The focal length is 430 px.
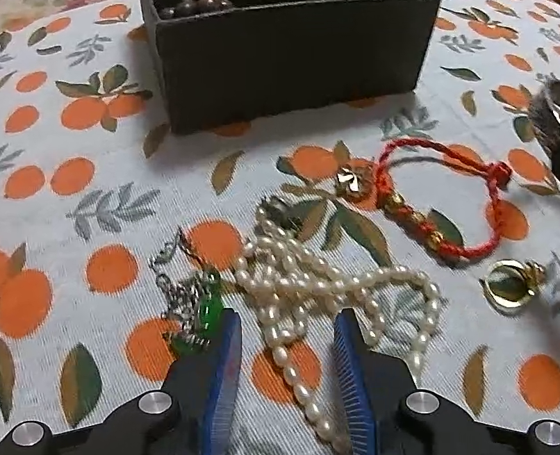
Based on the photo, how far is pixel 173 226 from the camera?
0.507 feet

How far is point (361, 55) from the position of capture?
180mm

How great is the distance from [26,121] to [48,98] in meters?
0.020

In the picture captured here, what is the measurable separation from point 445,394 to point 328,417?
0.038m

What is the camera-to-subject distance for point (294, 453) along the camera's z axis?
11.0 centimetres

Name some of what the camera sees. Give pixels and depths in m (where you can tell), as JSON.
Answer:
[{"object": "green pendant", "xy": [206, 313]}, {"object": "black box", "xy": [289, 49], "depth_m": 0.165}, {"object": "silver bangle", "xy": [556, 110]}, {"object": "pearl necklace", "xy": [324, 292]}]

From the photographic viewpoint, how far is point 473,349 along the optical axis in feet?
0.425

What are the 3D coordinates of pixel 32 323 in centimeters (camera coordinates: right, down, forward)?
(-8.6, 3.4, 12.8)

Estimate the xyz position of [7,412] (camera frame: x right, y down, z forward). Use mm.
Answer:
(-88, 61, 108)

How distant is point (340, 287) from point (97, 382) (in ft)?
0.273

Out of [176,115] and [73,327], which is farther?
[176,115]

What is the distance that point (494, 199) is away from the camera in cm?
16.7

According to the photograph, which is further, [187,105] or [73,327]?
[187,105]

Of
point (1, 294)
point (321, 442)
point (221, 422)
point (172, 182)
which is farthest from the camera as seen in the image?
point (172, 182)

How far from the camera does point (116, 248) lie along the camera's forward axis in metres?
0.148

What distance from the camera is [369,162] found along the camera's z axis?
178mm

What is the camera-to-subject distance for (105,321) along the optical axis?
5.15 inches

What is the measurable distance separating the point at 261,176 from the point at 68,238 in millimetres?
81
